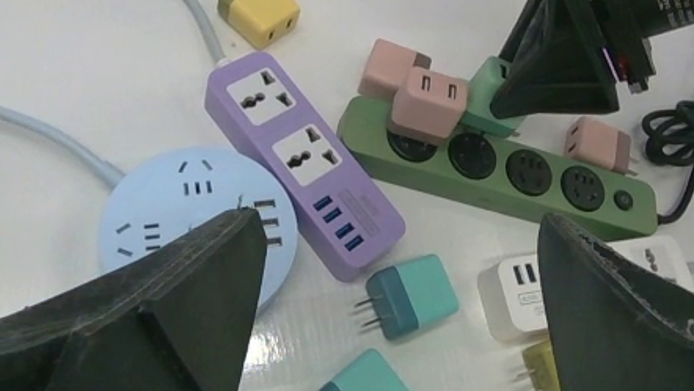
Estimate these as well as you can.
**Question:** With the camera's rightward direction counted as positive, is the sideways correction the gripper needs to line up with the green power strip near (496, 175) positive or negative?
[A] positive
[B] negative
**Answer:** A

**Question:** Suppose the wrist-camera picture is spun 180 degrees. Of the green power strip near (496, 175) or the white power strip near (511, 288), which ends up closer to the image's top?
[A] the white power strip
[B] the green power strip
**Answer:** A

